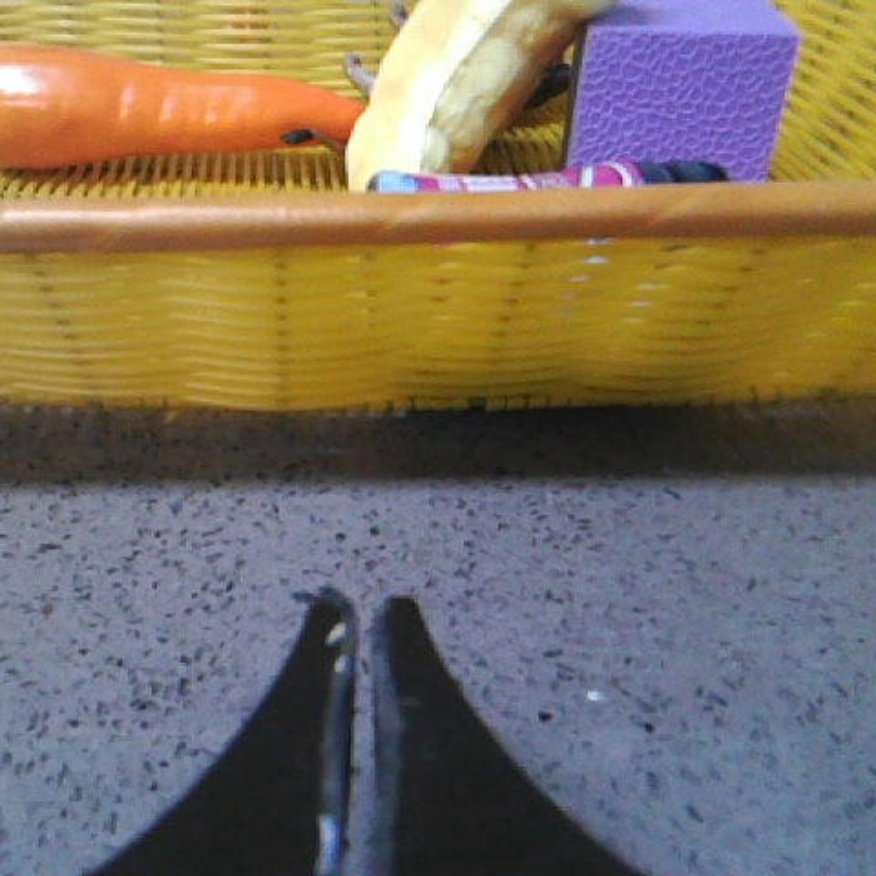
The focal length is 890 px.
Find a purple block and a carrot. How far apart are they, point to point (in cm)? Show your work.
Purple block: at (679, 83), depth ≈ 27.1 cm
Carrot: at (152, 103), depth ≈ 30.3 cm
Gap across the image ≈ 16.6 cm
Depth gap = 30.3 − 27.1 = 3.2 cm
Total distance = √(gap across the image² + depth gap²) = √(16.6² + 3.2²) = 16.9 cm
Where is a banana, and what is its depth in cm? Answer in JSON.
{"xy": [469, 75], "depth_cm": 28.1}
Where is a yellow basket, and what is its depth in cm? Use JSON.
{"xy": [351, 302], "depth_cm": 17.5}
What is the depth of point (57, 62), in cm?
30.0
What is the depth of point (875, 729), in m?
0.160
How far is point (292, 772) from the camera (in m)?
0.075
